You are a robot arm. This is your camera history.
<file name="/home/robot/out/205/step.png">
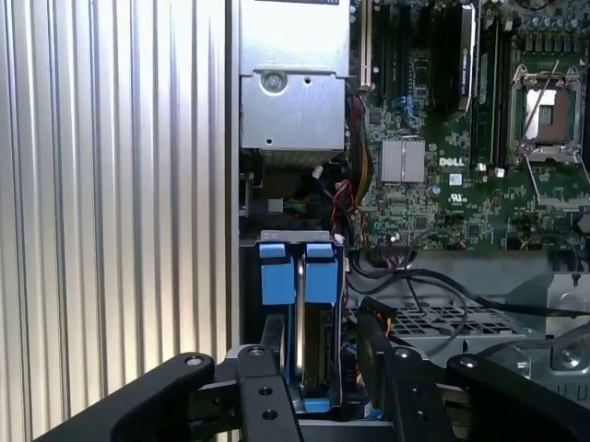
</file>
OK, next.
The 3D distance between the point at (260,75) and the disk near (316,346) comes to 17.9 cm.
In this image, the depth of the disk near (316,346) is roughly 24.7 cm.
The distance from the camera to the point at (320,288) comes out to 23.9 cm.
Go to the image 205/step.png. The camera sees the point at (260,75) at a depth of 21.7 cm.
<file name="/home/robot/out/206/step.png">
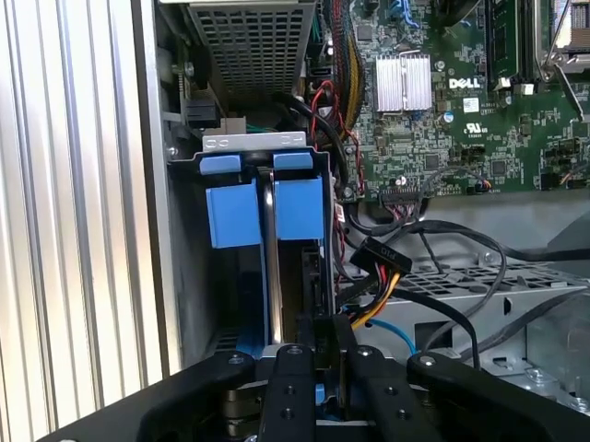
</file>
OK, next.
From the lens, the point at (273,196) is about 16.4 cm away.
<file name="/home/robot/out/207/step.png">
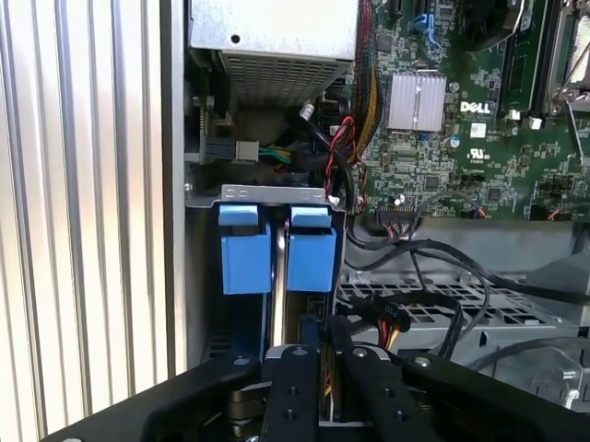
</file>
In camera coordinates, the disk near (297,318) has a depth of 17.5 cm.
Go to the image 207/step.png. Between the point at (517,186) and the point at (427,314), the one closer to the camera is the point at (427,314).
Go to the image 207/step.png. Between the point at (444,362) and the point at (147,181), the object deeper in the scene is the point at (147,181).
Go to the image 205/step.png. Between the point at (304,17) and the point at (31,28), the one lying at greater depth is the point at (31,28).
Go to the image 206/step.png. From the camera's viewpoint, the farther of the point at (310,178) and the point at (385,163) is the point at (385,163).
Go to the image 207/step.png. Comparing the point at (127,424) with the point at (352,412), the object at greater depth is the point at (352,412).
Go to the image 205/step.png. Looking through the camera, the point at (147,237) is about 38.7 cm away.
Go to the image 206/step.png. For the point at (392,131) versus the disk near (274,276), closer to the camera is the disk near (274,276).
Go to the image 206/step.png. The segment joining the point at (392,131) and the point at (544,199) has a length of 15.6 cm.
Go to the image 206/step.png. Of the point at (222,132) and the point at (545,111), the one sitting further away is the point at (545,111).
